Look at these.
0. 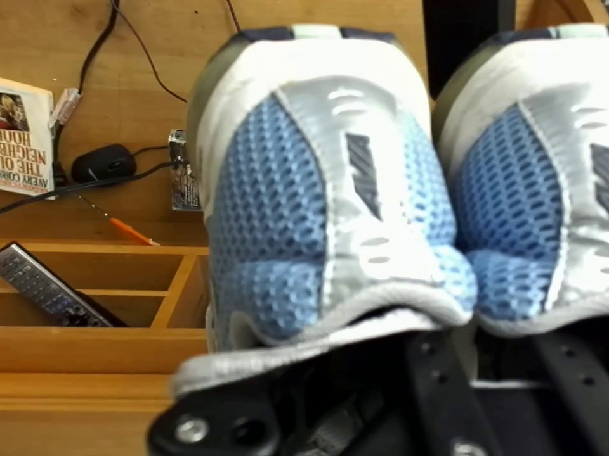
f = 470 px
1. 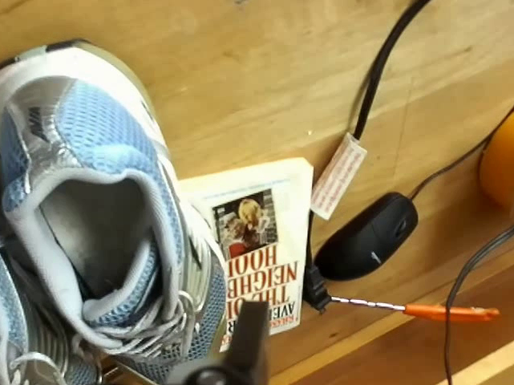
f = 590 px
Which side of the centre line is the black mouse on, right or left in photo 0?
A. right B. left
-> B
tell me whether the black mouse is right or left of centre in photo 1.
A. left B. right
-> B
